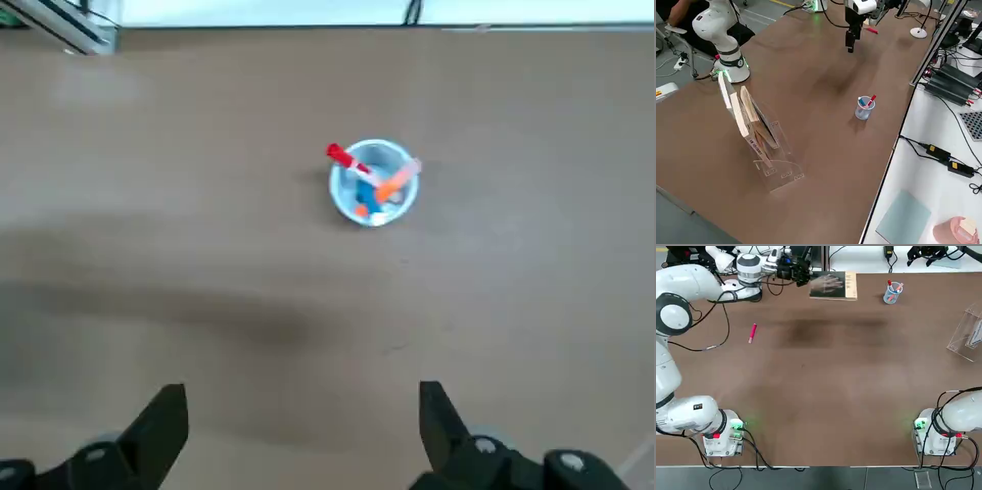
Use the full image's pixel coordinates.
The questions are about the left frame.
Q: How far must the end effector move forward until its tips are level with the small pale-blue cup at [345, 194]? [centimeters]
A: Still 30.7 cm.
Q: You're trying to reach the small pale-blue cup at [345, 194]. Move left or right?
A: From what I can see, right.
